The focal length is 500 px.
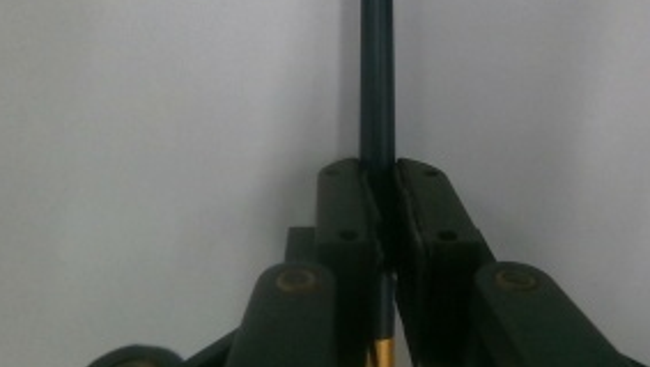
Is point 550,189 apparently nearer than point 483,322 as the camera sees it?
No

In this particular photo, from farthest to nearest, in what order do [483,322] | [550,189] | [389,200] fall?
[550,189], [389,200], [483,322]

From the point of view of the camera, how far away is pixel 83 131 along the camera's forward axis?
0.104 m

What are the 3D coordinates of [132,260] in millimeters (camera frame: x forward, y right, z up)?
(109, -42, -17)

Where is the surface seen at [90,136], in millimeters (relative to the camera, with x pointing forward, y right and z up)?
(105, -49, 10)

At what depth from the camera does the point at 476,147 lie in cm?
11.2

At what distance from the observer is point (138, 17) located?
0.102 m

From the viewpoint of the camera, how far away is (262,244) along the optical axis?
0.111 metres

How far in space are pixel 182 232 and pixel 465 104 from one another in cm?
6.9

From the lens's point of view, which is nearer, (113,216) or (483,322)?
(483,322)

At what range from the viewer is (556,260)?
118 mm

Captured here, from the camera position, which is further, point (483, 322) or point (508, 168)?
point (508, 168)

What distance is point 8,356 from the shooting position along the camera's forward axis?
11.0 cm

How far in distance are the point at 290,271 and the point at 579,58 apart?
0.278ft

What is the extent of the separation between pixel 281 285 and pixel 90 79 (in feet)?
0.214

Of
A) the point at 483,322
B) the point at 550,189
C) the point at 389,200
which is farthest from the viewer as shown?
the point at 550,189

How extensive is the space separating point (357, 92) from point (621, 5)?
0.209 feet

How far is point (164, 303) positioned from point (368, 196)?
0.055 meters

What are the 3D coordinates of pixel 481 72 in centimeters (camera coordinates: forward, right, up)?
(11.0, 3.5, 2.5)

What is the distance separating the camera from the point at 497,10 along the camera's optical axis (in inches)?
4.25

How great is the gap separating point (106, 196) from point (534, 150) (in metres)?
0.095

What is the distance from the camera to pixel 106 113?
10.4 cm

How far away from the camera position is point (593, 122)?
11.3cm
